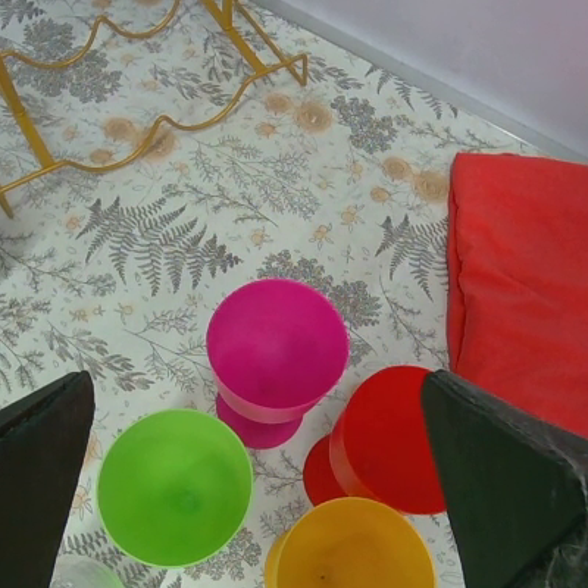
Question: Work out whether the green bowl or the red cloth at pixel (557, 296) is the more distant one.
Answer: the red cloth

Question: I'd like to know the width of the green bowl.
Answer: around 8.2 centimetres

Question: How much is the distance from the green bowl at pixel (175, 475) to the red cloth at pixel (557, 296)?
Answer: around 37.6 centimetres

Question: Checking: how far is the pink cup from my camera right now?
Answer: around 40.4 centimetres

